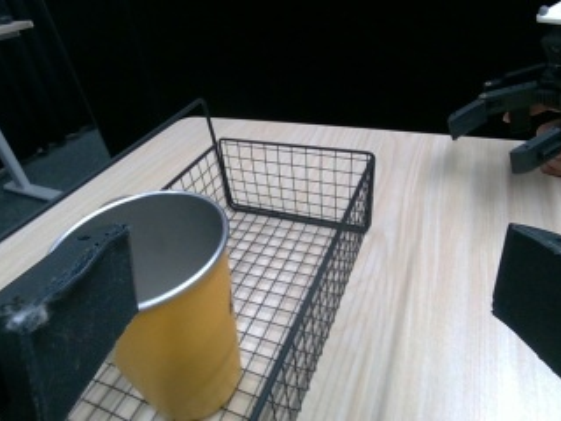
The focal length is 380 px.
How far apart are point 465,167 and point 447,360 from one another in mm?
248

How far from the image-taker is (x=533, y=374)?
22.5 cm

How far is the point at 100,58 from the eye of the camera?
1335 mm

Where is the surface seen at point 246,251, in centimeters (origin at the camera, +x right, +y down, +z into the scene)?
(-3.0, 3.7, 34.0)

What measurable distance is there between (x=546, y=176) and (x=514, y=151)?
0.430 feet

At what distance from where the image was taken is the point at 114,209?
206mm

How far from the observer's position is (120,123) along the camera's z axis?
1.48 metres

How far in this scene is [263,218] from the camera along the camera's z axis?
0.38 meters

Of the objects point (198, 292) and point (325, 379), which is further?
point (325, 379)

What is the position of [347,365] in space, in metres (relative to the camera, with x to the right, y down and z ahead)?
(0.043, 0.099, 0.243)

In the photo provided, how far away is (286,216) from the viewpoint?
373 millimetres

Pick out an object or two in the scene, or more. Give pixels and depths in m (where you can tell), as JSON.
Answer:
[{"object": "cup", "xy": [172, 334], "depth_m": 0.162}, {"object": "basket", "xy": [365, 188]}]

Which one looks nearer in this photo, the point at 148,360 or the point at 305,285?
the point at 148,360

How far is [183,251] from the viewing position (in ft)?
0.74

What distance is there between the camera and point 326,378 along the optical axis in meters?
0.24

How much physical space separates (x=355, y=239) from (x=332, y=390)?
0.463 ft

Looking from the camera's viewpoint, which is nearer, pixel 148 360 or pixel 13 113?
pixel 148 360

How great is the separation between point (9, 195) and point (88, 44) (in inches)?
40.31
